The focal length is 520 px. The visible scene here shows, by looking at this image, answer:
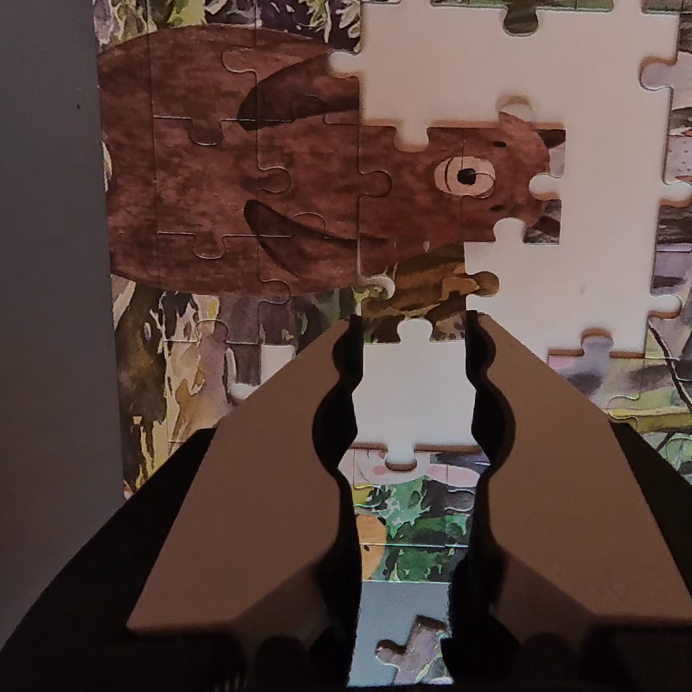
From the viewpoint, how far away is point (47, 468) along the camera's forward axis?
0.629 feet

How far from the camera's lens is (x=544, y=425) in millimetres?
90

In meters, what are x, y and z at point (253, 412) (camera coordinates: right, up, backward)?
(-0.016, -0.013, -0.102)

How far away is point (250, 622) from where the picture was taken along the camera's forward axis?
65mm

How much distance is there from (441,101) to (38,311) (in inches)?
5.67

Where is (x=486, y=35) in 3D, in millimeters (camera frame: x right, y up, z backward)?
(43, 92, -153)

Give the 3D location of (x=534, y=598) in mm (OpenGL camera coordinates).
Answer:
(25, -33, -63)

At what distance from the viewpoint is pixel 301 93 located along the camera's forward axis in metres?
0.163

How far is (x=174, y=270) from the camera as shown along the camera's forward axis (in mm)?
176

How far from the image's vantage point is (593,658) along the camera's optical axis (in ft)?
0.192

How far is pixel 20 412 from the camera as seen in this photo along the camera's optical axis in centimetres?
19.0

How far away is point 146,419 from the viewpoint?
0.184 metres

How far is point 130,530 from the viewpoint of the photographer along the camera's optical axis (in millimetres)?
80
